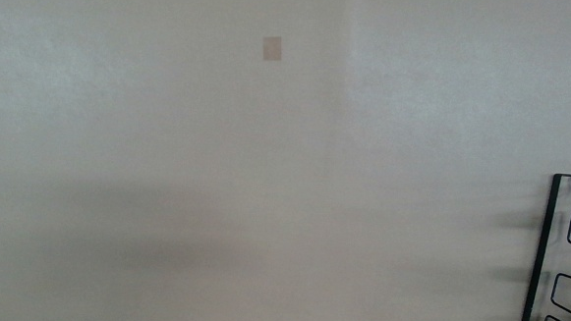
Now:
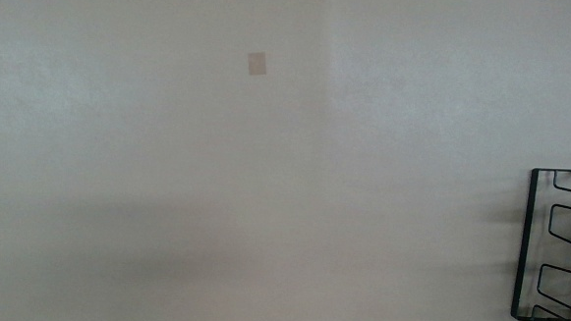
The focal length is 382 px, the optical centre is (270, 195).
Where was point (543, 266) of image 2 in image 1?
[559, 275]
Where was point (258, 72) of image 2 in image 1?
[273, 57]
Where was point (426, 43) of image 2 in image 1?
[452, 36]
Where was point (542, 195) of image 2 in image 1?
[563, 202]
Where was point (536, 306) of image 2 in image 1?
[548, 317]
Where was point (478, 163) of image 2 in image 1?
[498, 165]
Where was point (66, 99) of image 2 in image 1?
[68, 76]
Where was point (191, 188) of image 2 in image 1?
[196, 177]
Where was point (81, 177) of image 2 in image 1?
[81, 159]
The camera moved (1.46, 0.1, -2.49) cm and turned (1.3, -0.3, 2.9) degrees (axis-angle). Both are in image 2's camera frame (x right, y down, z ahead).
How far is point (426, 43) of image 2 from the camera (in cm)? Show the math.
Same point in image 1: (452, 36)
Lens distortion: small
Without the rotation = (452, 36) rotated by (-1.3, 0.3, -2.9) degrees = (445, 37)
Parallax in x = 445 - 426 = 19 px
Pixels from centre = 445 - 270 = 175 px
Depth = (focal length * move right - pixels from centre * move ahead) / parallax = (382 * 1.46 - 175 * (-2.49)) / 19 = (557.72 - (-435.75)) / 19 = 993.47 / 19 = 52.3 cm
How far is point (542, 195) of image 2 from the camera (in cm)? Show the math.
Same point in image 1: (563, 202)
Lens distortion: small
Without the rotation = (563, 202) rotated by (-1.3, 0.3, -2.9) degrees = (566, 196)
Parallax in x = 566 - 542 = 24 px
Pixels from centre = 566 - 270 = 296 px
Depth = (focal length * move right - pixels from centre * move ahead) / parallax = (382 * 1.46 - 296 * (-2.49)) / 24 = (557.72 - (-737.04)) / 24 = 1294.76 / 24 = 53.9 cm
